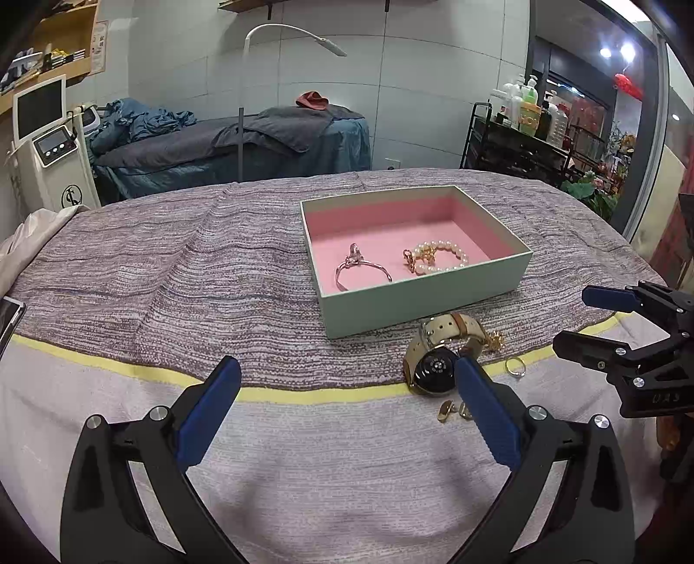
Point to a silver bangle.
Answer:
(362, 271)

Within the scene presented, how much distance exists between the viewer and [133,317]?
7.21 inches

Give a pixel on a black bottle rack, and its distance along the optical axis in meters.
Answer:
(521, 139), 0.682 meters

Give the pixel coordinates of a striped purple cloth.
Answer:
[174, 278]

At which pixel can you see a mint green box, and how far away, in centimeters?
[427,306], 21.0 centimeters

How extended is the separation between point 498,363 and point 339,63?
152.9cm

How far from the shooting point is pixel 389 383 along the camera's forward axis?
177mm

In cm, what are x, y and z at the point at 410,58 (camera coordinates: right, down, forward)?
(32.4, -111.8, 97.0)

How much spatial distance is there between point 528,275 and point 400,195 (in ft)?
0.590

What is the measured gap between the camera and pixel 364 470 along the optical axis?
127 mm

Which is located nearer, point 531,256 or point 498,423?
point 498,423

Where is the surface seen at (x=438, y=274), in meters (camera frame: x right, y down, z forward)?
(0.068, -0.004, 0.189)

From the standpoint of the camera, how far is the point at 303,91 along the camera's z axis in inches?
48.48

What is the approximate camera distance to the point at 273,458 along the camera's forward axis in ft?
0.422

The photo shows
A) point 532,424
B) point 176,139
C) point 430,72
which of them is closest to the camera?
point 532,424

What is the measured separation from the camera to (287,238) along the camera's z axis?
1.014ft

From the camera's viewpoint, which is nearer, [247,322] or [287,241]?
[247,322]

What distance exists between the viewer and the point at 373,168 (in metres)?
1.426

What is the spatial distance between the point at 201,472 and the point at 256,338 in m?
0.112

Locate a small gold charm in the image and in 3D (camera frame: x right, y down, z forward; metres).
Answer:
(495, 339), at (0.119, 0.047, 0.185)

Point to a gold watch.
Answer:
(436, 354)

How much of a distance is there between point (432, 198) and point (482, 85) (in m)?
1.213

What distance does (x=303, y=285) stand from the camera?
0.832 feet
